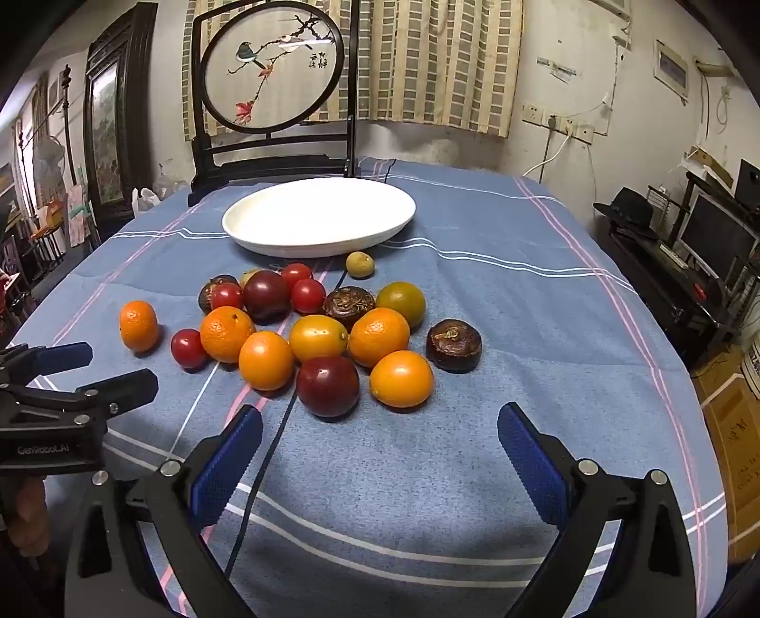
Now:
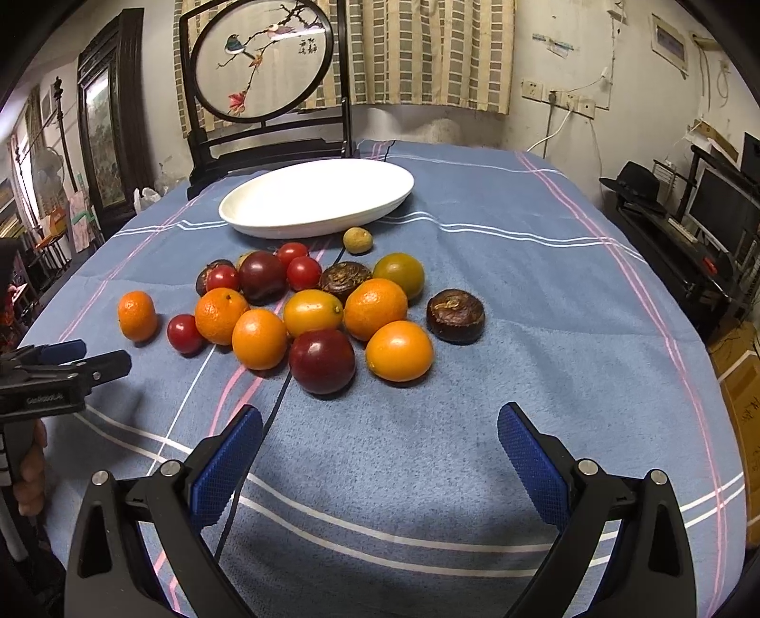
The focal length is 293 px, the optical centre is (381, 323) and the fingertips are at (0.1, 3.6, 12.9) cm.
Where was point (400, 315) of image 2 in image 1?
[403, 345]
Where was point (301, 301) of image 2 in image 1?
[308, 326]
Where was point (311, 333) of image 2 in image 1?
[318, 359]
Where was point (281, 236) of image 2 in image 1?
[285, 254]
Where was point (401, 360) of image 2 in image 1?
[403, 387]
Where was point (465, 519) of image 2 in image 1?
[460, 536]
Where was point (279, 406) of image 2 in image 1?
[284, 427]
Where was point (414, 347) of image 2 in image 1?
[416, 376]
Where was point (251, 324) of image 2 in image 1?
[259, 347]
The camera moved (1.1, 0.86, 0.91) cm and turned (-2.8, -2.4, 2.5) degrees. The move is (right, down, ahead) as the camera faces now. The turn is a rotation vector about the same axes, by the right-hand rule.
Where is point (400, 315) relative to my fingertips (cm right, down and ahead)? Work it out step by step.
Same point in image 1: (403, 345)
Lens distortion: small
Corrected for the turn = (403, 345) rotated by (2.8, 2.4, -2.5) degrees = (416, 329)
Shift in x = 416 − 400 = 16 px
Pixels from centre = 416 − 381 = 35 px
Depth = (focal length × move right − pixels from centre × move ahead) ÷ shift = (293 × 1.1 − 35 × 0.91) ÷ 16 = (322.3 − 31.85) ÷ 16 = 290.45 ÷ 16 = 18.2 cm
Right of the camera = (x − centre x) × depth ÷ focal length = (400 − 381) × 18.2 ÷ 293 = 1.2 cm
Down from the camera = (y − centre y) × depth ÷ focal length = (315 − 323) × 18.2 ÷ 293 = -0.5 cm
Offset = (right, down, depth) − fingertips = (1.2, -0.5, 18.2) − (0.1, 3.6, 12.9) = (1.1, -4.1, 5.3) cm
Would the fingertips close on that exact spot? no
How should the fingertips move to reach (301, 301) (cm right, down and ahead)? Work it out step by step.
Same point in image 1: (308, 326)
Lens distortion: small
Corrected for the turn = (308, 326) rotated by (2.8, 2.4, -2.5) degrees = (321, 315)
Shift in x = 321 − 301 = 20 px
Pixels from centre = 321 − 381 = -60 px
Depth = (focal length × move right − pixels from centre × move ahead) ÷ shift = (293 × 1.1 − (-60) × 0.91) ÷ 20 = (322.3 − (-54.6)) ÷ 20 = 376.9 ÷ 20 = 18.8 cm
Right of the camera ≈ -5.3 cm
Down from the camera ≈ -1.5 cm
Offset = (right, down, depth) − fingertips = (-5.3, -1.5, 18.8) − (0.1, 3.6, 12.9) = (-5.4, -5.1, 5.9) cm
Would the fingertips close on that exact spot? no
